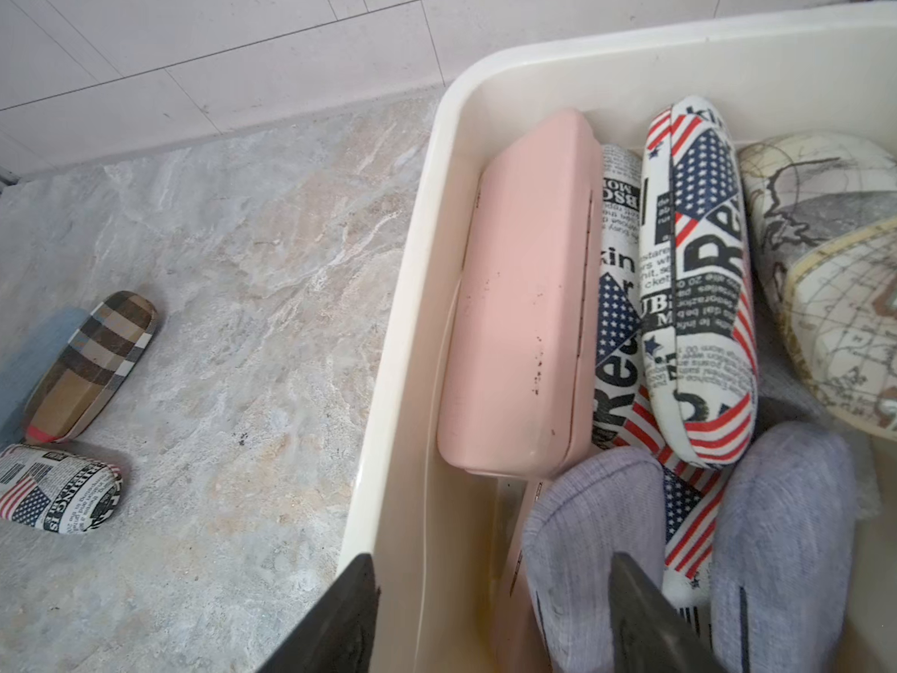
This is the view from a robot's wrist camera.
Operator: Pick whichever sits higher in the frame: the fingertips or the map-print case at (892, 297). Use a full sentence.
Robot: The map-print case at (892, 297) is higher in the frame.
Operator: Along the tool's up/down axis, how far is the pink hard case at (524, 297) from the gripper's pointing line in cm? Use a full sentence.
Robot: Seen from the wrist camera, the pink hard case at (524, 297) sits off the gripper axis vertically, at 3.4 cm up.
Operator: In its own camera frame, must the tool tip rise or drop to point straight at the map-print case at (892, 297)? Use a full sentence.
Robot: For the jaws to point directly at the map-print case at (892, 297), the camera frame direction is up.
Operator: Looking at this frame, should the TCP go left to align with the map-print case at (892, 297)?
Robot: nope
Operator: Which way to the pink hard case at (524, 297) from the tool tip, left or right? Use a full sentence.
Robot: With the gripper as reference, the pink hard case at (524, 297) sits to the right.
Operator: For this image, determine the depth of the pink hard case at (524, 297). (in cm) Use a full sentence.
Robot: Seen from the camera, the pink hard case at (524, 297) lies at a depth of 16.3 cm.
